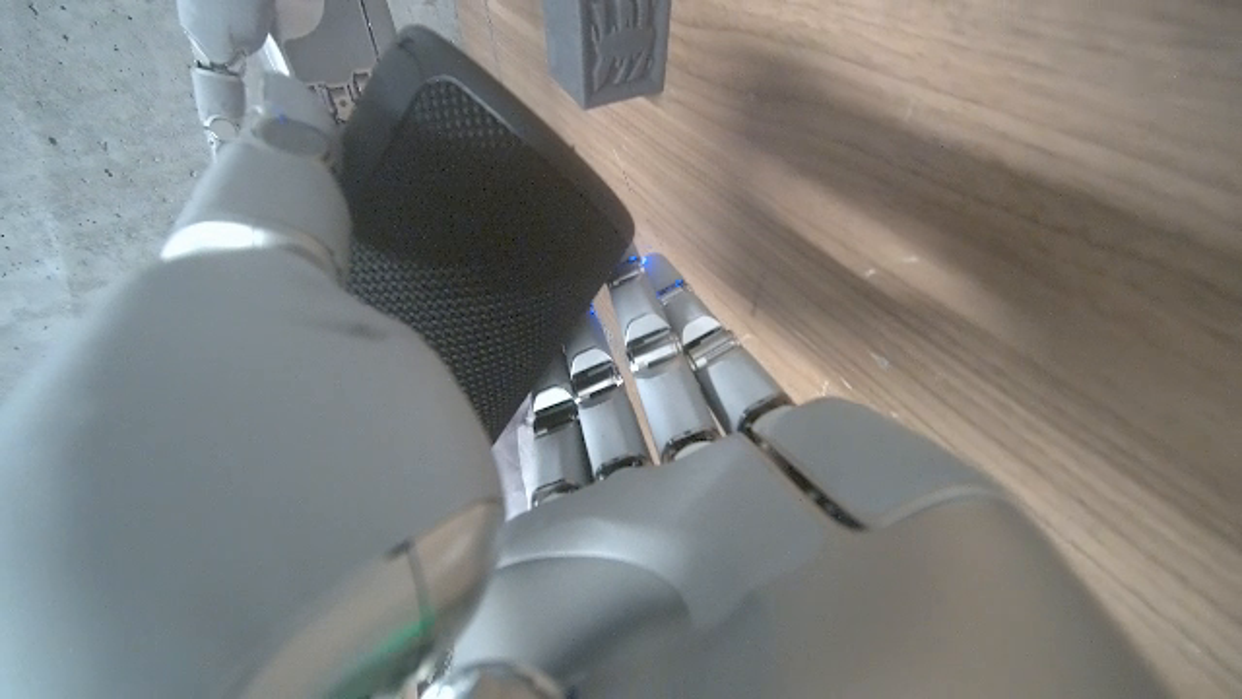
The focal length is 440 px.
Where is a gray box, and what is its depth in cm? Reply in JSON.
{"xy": [606, 45], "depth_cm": 23.4}
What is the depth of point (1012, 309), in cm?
13.6
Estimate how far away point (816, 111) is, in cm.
17.6
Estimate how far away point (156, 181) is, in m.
0.683
